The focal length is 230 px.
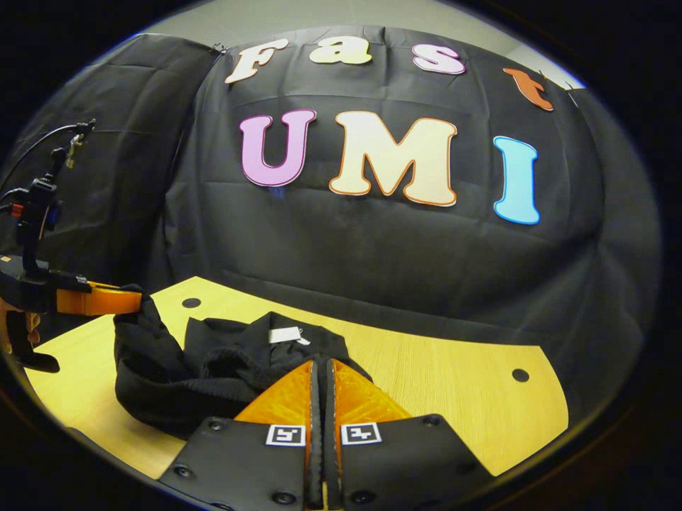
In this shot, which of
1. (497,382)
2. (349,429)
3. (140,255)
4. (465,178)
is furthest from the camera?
(140,255)

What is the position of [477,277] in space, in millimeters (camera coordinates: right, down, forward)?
(406, 62, 605)

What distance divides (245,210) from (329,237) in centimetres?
30.1

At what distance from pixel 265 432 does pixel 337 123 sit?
74.5cm

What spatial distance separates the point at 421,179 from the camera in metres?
0.588

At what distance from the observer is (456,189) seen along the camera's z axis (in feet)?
1.874

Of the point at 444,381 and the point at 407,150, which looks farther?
the point at 407,150

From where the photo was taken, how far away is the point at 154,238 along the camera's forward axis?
74.1cm

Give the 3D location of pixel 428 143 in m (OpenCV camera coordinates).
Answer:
(0.251, -0.362, 0.561)

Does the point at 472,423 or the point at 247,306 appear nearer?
the point at 472,423

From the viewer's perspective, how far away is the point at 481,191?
1.817ft

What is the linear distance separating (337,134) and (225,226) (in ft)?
1.648

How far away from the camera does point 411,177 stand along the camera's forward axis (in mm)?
593

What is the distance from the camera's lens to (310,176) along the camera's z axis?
648mm

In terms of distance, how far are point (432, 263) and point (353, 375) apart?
1.895 feet

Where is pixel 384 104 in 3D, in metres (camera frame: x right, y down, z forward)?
(0.143, -0.514, 0.554)

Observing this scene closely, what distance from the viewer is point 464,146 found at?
53.8 centimetres

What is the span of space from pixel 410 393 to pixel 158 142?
115.4 centimetres

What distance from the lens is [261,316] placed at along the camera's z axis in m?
0.499

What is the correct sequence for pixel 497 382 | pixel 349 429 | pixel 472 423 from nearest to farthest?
pixel 349 429 < pixel 472 423 < pixel 497 382

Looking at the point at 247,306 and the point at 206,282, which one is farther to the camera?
the point at 206,282

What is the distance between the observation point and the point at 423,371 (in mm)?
359

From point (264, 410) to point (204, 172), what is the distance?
878mm
